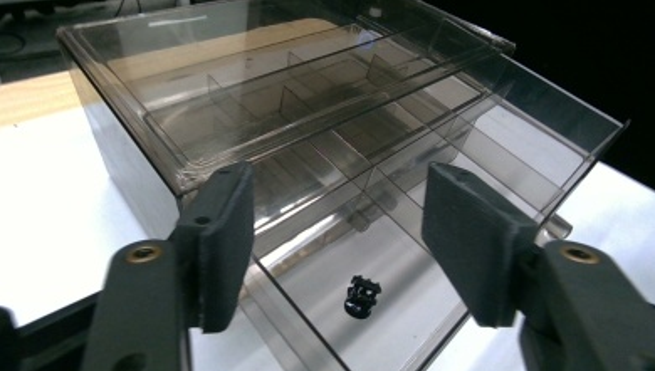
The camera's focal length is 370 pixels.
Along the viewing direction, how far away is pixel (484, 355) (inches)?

7.9 inches

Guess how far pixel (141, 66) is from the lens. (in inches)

8.1 inches

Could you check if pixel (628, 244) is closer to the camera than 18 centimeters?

nope

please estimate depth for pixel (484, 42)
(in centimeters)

23.7 centimeters

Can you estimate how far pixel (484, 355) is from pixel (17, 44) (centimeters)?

202.8 centimeters

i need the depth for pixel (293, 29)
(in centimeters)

26.2 centimeters

